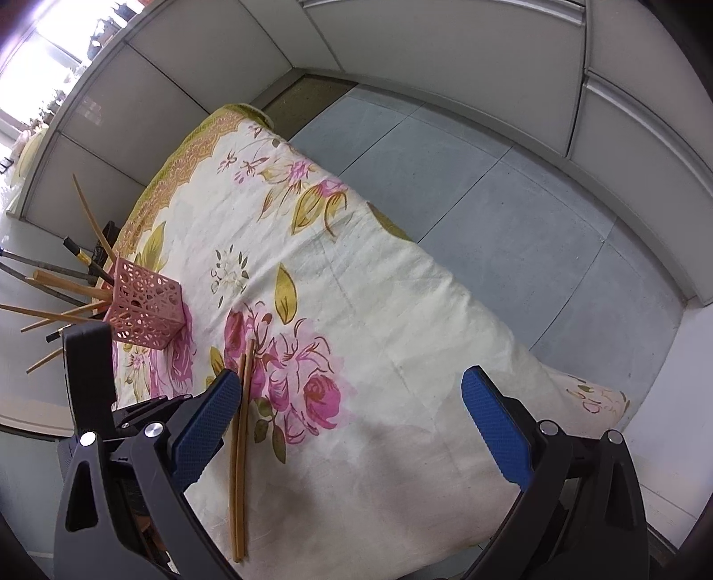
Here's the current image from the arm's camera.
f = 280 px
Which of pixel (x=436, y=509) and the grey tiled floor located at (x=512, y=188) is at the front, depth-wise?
pixel (x=436, y=509)
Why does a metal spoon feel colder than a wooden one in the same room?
Metal conducts heat away from the skin faster than wood does.
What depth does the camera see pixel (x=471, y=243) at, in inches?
19.2
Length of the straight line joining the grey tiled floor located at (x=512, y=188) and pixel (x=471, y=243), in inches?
6.6
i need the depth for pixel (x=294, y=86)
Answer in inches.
37.4
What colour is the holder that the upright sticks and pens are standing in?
Pink
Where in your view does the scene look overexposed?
The top left corner
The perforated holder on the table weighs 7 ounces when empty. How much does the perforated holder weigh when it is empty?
7 ounces
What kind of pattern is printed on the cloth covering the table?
Floral
